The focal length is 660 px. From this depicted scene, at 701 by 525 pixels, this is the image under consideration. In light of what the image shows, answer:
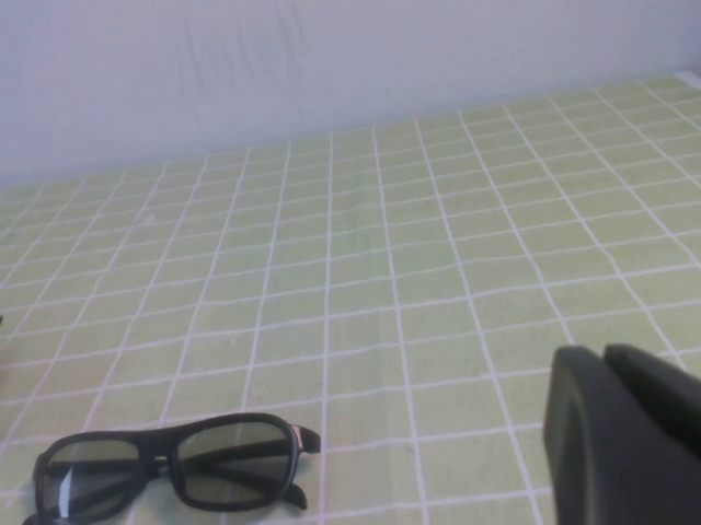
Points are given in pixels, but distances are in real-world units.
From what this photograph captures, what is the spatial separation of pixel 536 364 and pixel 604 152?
1.017ft

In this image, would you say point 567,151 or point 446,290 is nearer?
point 446,290

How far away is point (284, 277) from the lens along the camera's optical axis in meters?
0.510

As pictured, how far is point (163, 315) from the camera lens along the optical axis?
48.8cm

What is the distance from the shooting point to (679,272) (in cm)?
42.7

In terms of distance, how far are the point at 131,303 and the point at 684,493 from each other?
1.603 feet

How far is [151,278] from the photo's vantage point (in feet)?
1.775

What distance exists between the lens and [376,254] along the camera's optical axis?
520 mm

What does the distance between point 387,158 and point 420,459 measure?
1.372 feet

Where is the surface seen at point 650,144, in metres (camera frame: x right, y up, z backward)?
(0.271, 0.119, -0.603)

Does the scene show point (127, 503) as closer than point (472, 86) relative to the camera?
Yes

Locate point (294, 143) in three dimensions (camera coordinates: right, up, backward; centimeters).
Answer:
(-6.3, 15.4, -76.8)

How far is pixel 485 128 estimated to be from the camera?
71.1 centimetres

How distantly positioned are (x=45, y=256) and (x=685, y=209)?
53.8 cm

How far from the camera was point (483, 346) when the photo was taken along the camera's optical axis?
15.71 inches

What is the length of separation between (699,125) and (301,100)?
396 millimetres

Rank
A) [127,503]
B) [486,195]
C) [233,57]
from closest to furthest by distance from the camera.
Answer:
[127,503], [486,195], [233,57]

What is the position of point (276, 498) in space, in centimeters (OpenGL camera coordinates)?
(-3.4, -10.5, -31.6)

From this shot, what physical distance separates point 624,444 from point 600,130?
0.632 meters

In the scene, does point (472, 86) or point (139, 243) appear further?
point (472, 86)

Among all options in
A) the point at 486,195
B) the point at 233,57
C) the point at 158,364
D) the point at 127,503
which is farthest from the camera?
the point at 233,57

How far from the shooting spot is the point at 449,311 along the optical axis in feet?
1.432

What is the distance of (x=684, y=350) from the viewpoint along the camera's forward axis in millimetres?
365
